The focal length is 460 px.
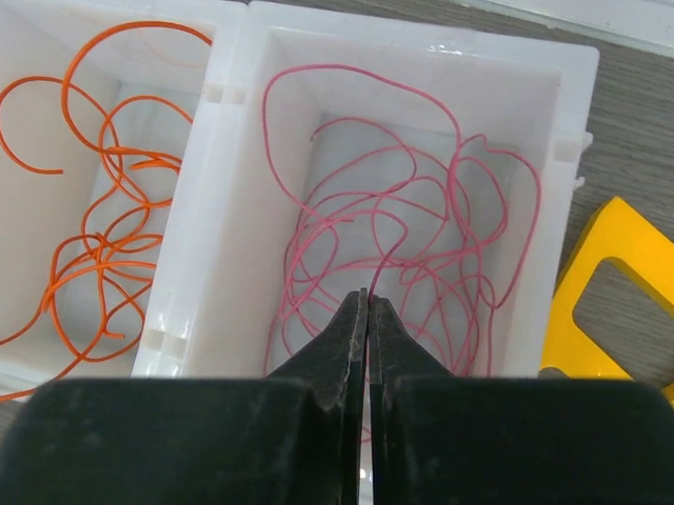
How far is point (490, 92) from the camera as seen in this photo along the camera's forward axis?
6.19 inches

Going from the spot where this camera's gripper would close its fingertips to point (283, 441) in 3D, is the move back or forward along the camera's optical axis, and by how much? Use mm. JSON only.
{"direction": "back", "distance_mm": 115}

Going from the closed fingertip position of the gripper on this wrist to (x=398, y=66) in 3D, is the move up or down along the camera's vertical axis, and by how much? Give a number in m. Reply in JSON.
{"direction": "up", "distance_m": 0.084}

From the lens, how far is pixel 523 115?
161mm

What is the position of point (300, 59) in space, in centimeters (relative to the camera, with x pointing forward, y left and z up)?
(17.5, 1.3, 7.4)

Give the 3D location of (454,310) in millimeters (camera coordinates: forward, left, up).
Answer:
(209, -55, -27)

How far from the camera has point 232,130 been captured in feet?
0.539

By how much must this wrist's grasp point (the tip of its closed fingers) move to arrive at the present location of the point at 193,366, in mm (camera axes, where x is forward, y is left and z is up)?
(18, 61, -24)

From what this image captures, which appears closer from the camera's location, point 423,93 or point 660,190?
point 423,93

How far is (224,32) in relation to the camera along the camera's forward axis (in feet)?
0.555

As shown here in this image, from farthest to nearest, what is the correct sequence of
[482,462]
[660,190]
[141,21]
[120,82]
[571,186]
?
[120,82]
[660,190]
[141,21]
[571,186]
[482,462]

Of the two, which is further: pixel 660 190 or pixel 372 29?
pixel 660 190

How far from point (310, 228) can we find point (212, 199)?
74mm

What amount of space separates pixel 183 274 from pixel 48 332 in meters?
0.136

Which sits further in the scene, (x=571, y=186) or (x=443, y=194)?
(x=443, y=194)

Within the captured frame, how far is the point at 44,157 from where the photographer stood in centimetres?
23.1

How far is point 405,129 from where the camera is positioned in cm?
21.8

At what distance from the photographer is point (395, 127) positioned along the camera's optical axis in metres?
0.220

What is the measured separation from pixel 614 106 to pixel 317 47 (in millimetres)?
144

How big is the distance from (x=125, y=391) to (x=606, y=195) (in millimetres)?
221

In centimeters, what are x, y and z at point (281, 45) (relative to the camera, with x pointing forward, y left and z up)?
(17.0, 2.0, 7.6)

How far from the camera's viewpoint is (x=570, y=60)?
0.138 meters

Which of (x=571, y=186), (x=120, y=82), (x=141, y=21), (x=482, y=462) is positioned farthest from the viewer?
(x=120, y=82)

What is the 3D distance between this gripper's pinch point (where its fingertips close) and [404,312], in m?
0.071

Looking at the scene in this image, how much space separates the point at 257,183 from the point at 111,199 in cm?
11.8

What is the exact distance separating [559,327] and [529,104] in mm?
96

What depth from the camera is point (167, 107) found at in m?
0.251
